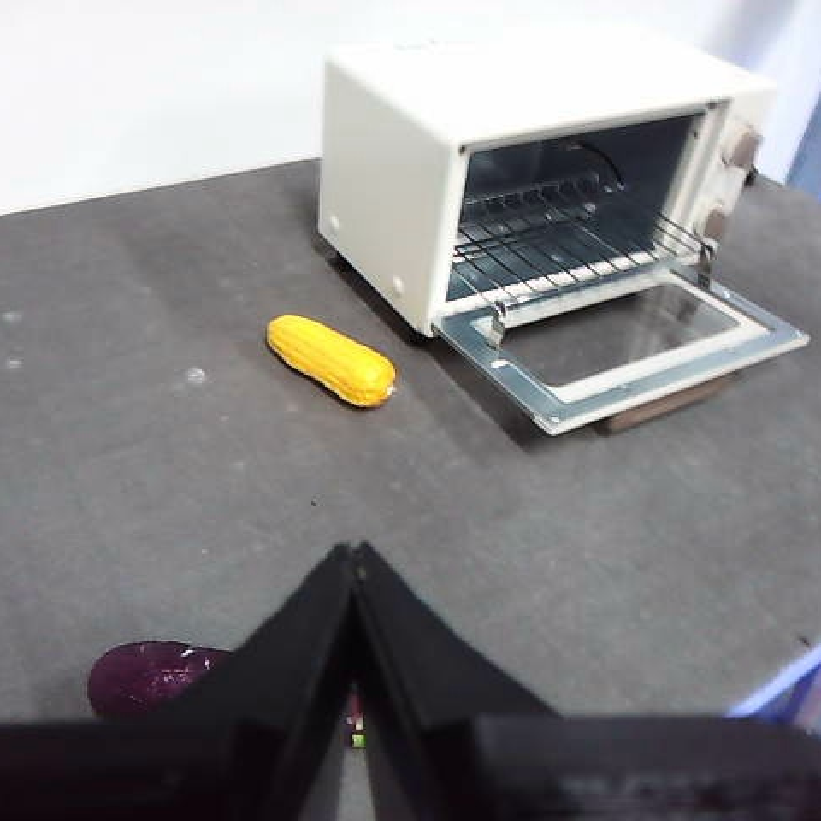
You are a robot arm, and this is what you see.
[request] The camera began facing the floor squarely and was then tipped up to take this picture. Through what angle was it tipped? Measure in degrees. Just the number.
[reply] 49
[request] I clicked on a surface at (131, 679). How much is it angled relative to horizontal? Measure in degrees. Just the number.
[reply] 27
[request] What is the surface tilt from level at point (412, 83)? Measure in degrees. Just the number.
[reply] 3
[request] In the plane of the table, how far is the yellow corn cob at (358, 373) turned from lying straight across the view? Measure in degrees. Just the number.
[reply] 37
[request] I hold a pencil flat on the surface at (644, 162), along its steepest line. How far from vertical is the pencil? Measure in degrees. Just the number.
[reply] 4
